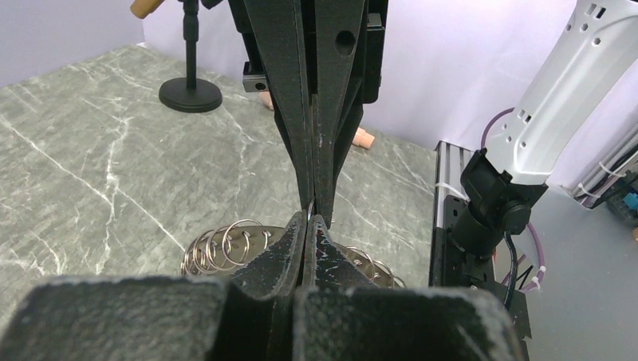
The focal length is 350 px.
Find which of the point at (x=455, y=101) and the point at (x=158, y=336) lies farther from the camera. point at (x=455, y=101)
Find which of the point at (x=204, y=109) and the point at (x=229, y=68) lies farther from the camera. point at (x=229, y=68)
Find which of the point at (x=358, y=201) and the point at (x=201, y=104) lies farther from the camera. point at (x=201, y=104)
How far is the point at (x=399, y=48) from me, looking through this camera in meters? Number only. 0.645
